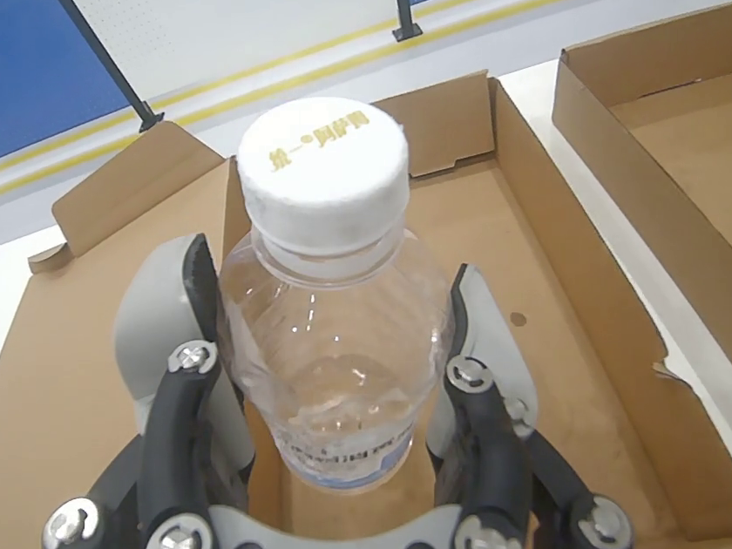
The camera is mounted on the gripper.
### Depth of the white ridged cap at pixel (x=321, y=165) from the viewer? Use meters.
0.083m

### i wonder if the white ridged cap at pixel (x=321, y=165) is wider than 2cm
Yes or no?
yes

